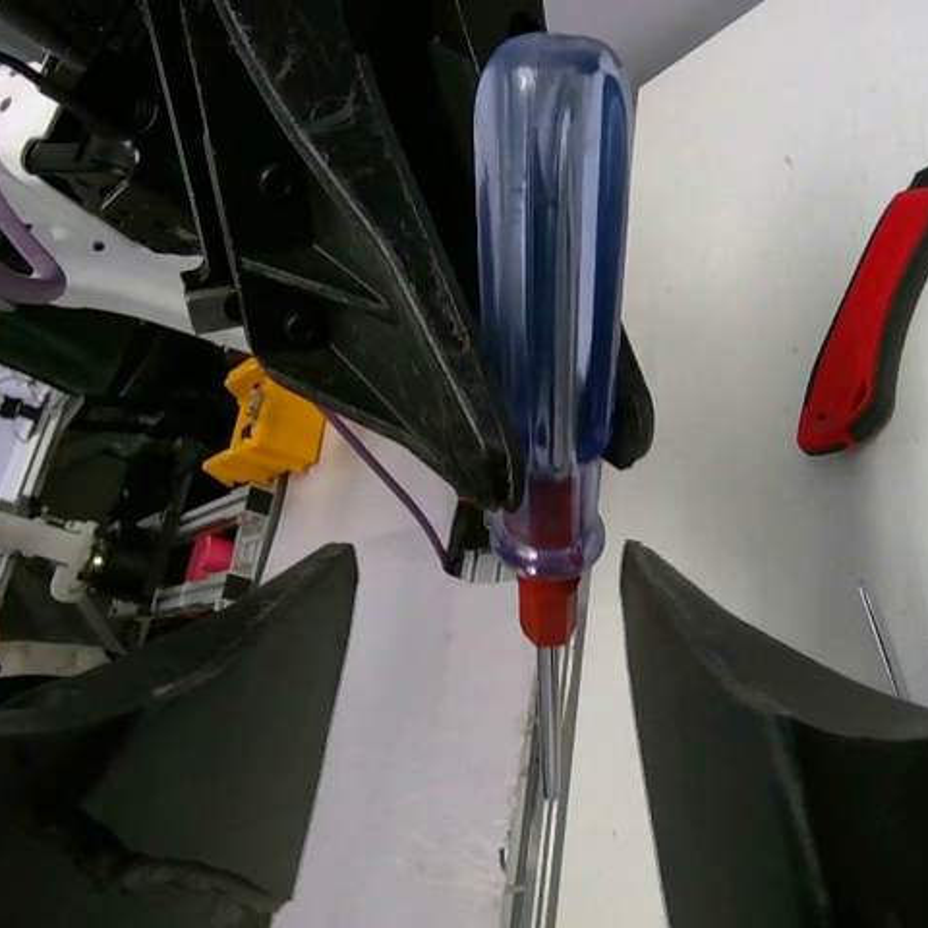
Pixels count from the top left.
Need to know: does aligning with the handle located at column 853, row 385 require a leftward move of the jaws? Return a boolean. False
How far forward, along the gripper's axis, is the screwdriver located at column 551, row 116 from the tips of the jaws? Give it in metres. 0.008 metres.
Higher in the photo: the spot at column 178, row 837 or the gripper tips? The gripper tips.
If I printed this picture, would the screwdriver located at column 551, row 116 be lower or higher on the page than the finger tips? Higher.
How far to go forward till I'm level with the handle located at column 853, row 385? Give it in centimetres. 17.6 centimetres.
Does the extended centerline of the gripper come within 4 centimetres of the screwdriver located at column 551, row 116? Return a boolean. False
